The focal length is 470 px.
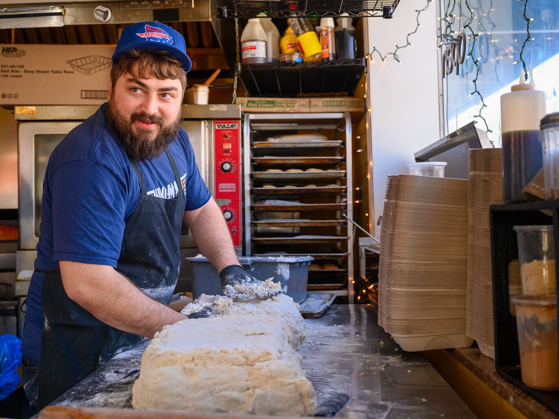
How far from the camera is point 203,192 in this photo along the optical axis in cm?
203

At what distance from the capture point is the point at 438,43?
2976 millimetres

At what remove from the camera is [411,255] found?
1.18m

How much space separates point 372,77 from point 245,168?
3.38ft

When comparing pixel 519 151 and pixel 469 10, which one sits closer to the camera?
pixel 519 151

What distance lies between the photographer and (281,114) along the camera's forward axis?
3.22 metres

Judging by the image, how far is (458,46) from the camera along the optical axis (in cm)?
234

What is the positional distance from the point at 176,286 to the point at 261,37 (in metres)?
1.73

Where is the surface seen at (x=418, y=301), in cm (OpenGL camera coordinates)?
(35, -23, -118)

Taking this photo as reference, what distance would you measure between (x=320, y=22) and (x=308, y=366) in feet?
8.37

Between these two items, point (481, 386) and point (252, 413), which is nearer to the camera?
point (252, 413)

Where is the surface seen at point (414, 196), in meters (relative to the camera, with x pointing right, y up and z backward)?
(0.34, 0.03, -1.17)

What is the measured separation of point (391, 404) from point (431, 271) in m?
0.37

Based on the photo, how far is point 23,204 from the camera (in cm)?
309

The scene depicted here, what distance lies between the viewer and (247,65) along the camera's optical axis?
3.03 metres

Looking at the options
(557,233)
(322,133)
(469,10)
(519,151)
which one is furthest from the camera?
(322,133)

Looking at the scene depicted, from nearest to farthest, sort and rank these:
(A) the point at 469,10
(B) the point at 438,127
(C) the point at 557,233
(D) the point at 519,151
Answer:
(C) the point at 557,233 < (D) the point at 519,151 < (A) the point at 469,10 < (B) the point at 438,127

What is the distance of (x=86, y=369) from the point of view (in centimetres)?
153

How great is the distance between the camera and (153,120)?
156cm

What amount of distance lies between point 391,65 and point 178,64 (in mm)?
1827

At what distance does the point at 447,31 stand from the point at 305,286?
187cm

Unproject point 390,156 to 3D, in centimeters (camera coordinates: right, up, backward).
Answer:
(72, 35, -303)

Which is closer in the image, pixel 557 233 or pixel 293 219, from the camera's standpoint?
pixel 557 233
